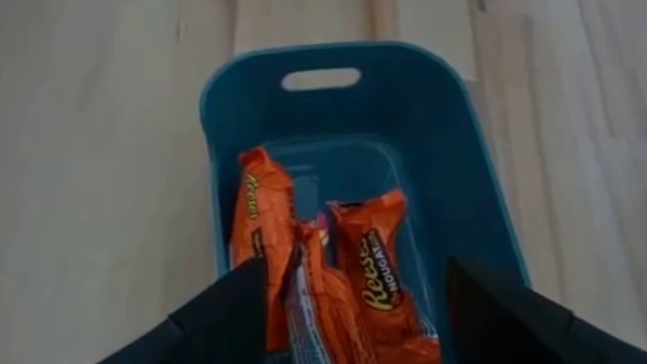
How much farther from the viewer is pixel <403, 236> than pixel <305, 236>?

Approximately 1.4 in.

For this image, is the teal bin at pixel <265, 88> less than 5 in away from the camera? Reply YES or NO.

NO

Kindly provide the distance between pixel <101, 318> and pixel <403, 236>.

I'd say 5.4 in.

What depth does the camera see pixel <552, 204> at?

Maybe 9.6 in.

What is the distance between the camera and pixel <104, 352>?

The depth is 7.6 in.

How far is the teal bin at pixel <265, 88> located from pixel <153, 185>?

Close to 2.9 in.

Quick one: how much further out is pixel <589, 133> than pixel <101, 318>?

Pixel <589, 133> sits 2.6 in further back.

